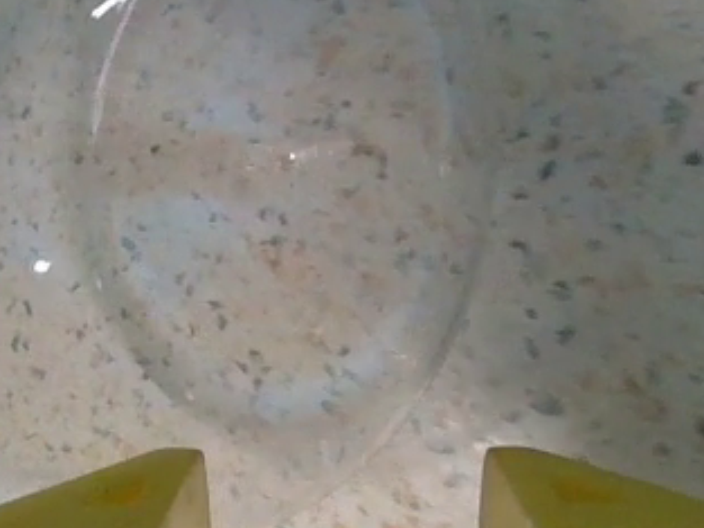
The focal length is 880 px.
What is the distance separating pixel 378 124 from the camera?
13.7 cm

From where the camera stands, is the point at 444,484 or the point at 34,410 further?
the point at 34,410

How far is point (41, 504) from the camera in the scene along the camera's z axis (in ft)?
0.26

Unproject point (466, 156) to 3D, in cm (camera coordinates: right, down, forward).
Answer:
(1.7, -1.6, 12.7)

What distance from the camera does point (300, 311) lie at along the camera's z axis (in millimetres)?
148

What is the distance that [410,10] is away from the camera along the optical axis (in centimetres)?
13.2

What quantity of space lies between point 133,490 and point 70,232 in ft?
0.39

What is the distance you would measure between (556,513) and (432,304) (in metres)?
0.06

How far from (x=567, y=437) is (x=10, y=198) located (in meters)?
0.14

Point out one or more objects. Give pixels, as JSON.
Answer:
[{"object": "clear glass vessel", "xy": [284, 203]}]

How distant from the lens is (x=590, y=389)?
0.12m

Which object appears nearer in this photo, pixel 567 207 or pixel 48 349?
pixel 567 207

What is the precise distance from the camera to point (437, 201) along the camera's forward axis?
131 millimetres

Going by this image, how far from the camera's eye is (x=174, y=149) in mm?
165

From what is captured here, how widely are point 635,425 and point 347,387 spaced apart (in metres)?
0.05

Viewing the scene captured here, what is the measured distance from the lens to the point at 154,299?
16.9 centimetres

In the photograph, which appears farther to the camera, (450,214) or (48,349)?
(48,349)

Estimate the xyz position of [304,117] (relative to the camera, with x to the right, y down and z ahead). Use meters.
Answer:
(-0.008, -0.025, 0.146)
